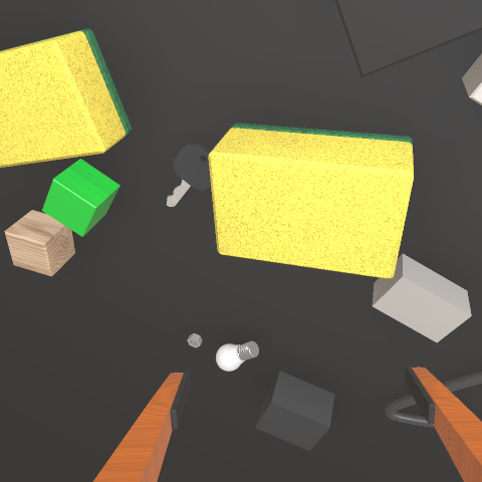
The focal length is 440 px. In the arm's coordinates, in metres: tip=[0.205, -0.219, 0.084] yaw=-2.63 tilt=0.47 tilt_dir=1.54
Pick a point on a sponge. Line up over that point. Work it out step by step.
Sponge: pixel (311, 197)
Where the gripper would land: (329, 236)
Offset right in the picture ≈ -0.006 m
Offset up in the picture ≈ 0.048 m
Picture right, in the arm's axes = (cos(yaw), sin(yaw)) = (cos(-2.63), sin(-2.63)) = (-0.872, -0.490)
Picture up, in the arm's axes = (-sin(yaw), cos(yaw)) = (0.490, -0.872)
Move = offset right × picture right + offset up × picture up = -0.006 × (-0.872, -0.490) + 0.048 × (0.490, -0.872) = (0.029, -0.039) m
Target = tip + move = (0.205, -0.219) + (0.029, -0.039) = (0.234, -0.258) m
Length of the move = √(0.029² + (-0.039)²) = 0.049 m
Lined up before the move (within 0.02 m)? 0.049 ≥ 0.02, so no
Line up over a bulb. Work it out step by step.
Bulb: pixel (235, 354)
Where the gripper would land: (329, 236)
Offset right in the picture ≈ -0.060 m
Offset up in the picture ≈ -0.104 m
Picture right, in the arm's axes = (cos(yaw), sin(yaw)) = (cos(-2.63), sin(-2.63)) = (-0.872, -0.490)
Picture up, in the arm's axes = (-sin(yaw), cos(yaw)) = (0.490, -0.872)
Move = offset right × picture right + offset up × picture up = -0.060 × (-0.872, -0.490) + (-0.104) × (0.490, -0.872) = (0.001, 0.120) m
Target = tip + move = (0.205, -0.219) + (0.001, 0.120) = (0.206, -0.099) m
Length of the move = √(0.001² + 0.120²) = 0.120 m
Lined up before the move (within 0.02 m)? 0.120 ≥ 0.02, so no
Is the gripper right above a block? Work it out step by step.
Block: pixel (422, 299)
Where the gripper would land: (329, 236)
Offset right in the picture ≈ 0.054 m
Offset up in the picture ≈ -0.020 m
Picture right, in the arm's axes = (cos(yaw), sin(yaw)) = (cos(-2.63), sin(-2.63)) = (-0.872, -0.490)
Picture up, in the arm's axes = (-sin(yaw), cos(yaw)) = (0.490, -0.872)
Move = offset right × picture right + offset up × picture up = 0.054 × (-0.872, -0.490) + (-0.020) × (0.490, -0.872) = (-0.057, -0.009) m
Target = tip + move = (0.205, -0.219) + (-0.057, -0.009) = (0.148, -0.228) m
Length of the move = √((-0.057)² + (-0.009)²) = 0.058 m
Lined up (within 0.02 m)? 0.058 ≥ 0.02, so no
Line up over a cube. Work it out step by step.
Cube: pixel (80, 197)
Where the gripper would land: (329, 236)
Offset right in the picture ≈ -0.140 m
Offset up in the picture ≈ 0.026 m
Picture right, in the arm's axes = (cos(yaw), sin(yaw)) = (cos(-2.63), sin(-2.63)) = (-0.872, -0.490)
Picture up, in the arm's axes = (-sin(yaw), cos(yaw)) = (0.490, -0.872)
Move = offset right × picture right + offset up × picture up = -0.140 × (-0.872, -0.490) + 0.026 × (0.490, -0.872) = (0.135, 0.046) m
Target = tip + move = (0.205, -0.219) + (0.135, 0.046) = (0.340, -0.173) m
Length of the move = √(0.135² + 0.046²) = 0.143 m
Lined up before the move (within 0.02 m)? 0.143 ≥ 0.02, so no
